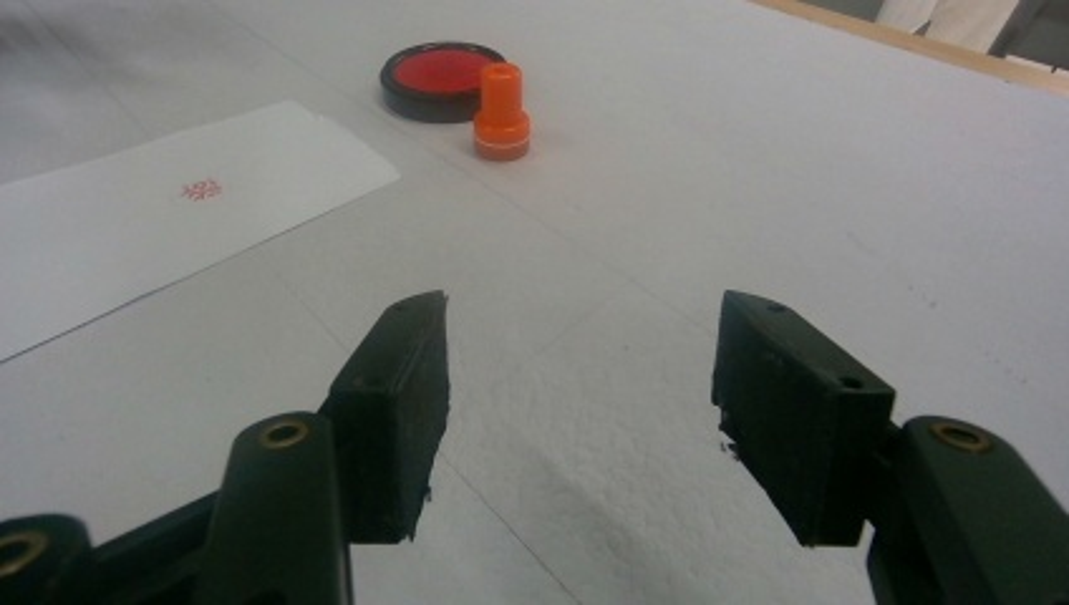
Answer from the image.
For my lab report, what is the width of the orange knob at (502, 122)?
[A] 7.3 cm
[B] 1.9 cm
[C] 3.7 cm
B
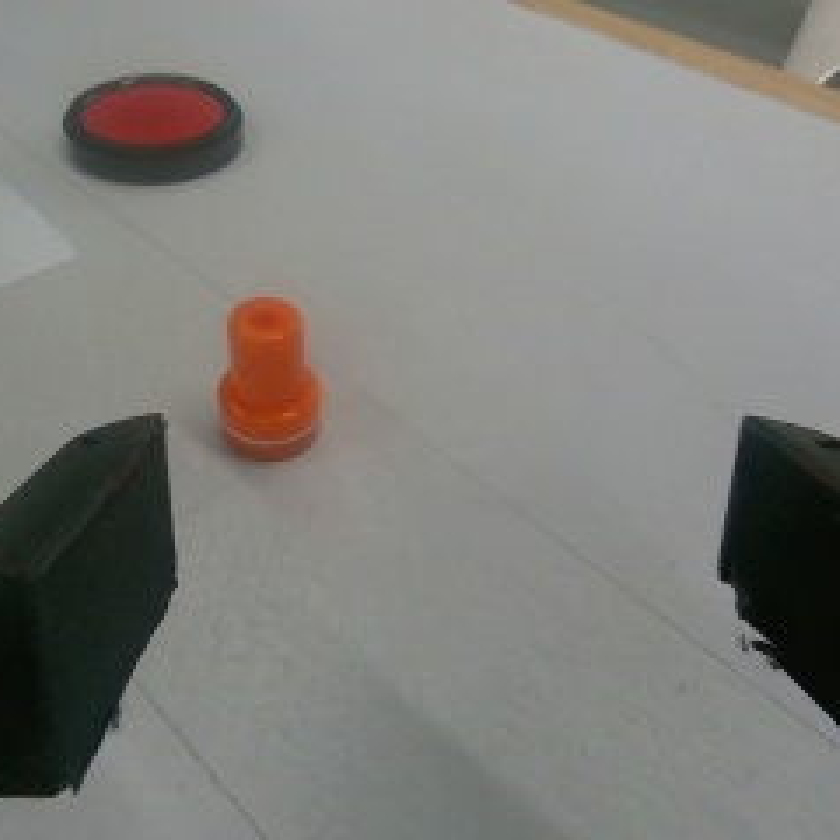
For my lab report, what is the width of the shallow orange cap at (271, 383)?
2.3 cm.
